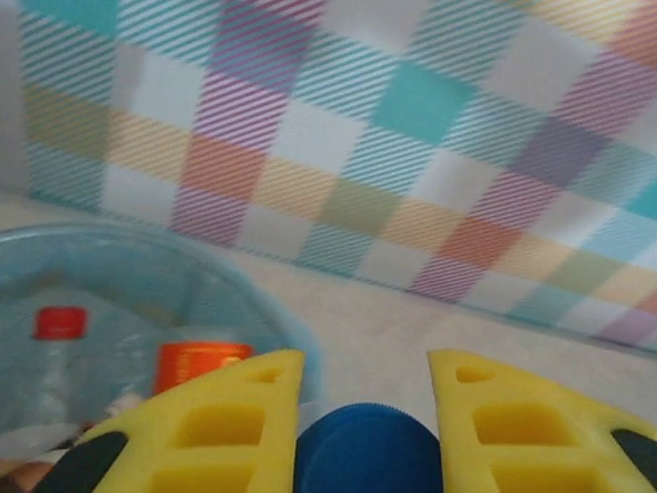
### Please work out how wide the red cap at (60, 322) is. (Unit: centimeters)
2.1 cm.

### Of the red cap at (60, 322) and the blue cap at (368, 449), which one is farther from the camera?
The red cap.

